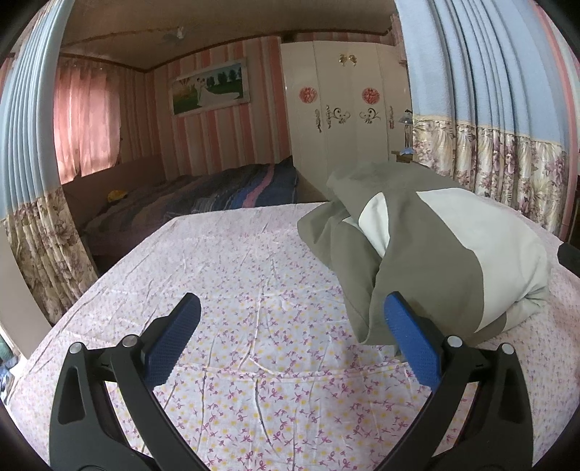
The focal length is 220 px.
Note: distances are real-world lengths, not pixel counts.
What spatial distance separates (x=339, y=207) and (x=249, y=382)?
0.271 metres

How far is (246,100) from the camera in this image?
278.5 centimetres

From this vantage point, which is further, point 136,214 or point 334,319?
point 136,214

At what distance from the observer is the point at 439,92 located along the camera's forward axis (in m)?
0.424

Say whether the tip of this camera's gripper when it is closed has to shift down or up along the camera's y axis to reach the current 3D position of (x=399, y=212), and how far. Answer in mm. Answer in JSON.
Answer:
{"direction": "up", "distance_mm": 55}

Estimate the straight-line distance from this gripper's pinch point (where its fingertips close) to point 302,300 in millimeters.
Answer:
115

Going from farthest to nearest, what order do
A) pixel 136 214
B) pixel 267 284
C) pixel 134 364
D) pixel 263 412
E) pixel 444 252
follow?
1. pixel 136 214
2. pixel 267 284
3. pixel 444 252
4. pixel 263 412
5. pixel 134 364

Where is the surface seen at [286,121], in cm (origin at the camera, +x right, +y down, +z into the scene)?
(-5.6, -156.9, 289.6)

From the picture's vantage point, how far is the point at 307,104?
231.7 centimetres

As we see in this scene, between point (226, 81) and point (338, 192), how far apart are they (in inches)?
132.34

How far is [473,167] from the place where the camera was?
0.515 metres

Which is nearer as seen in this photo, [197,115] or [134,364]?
[134,364]

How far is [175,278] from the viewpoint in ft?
0.988

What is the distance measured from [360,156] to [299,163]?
74.4cm

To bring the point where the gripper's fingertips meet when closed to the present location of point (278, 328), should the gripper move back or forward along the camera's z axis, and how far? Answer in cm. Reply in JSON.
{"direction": "forward", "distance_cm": 7.2}

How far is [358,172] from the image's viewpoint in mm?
309

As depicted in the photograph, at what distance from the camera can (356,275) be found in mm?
166

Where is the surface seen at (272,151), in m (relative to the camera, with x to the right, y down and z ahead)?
(-0.269, -1.178, 3.111)

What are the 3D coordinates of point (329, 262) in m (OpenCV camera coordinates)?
(0.048, 0.037, 0.274)

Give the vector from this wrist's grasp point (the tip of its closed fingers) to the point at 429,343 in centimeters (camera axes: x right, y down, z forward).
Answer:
(5.0, 0.5, -7.0)

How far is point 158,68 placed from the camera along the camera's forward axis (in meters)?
2.485

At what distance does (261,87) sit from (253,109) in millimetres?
353

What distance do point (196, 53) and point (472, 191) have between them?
12.693ft

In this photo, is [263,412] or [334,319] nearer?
[263,412]

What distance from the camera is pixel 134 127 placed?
2504 millimetres

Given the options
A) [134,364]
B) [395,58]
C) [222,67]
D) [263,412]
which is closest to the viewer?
[134,364]

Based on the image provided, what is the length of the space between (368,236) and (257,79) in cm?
332.8
